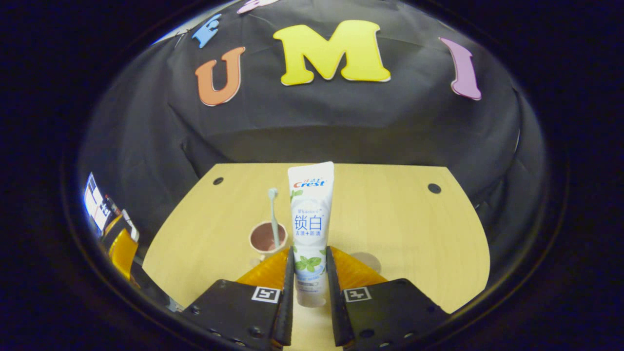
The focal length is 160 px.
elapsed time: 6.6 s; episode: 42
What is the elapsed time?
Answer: 6.6 s
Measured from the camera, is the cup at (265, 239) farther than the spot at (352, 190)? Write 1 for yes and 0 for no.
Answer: 0
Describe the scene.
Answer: A two-fingered gripper holds a white Crest toothpaste tube above a light wood-coloured table. A cup with a toothbrush in it stands to the left. Colourful letters hang on a dark cloth behind the table.
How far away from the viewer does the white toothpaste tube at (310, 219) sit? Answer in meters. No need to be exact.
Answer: 0.11 m
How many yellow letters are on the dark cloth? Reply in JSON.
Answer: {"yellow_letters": 1}
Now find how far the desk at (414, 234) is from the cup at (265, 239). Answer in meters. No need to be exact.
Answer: 0.34 m
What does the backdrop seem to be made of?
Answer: It seems to be made of dark, wrinkled fabric.
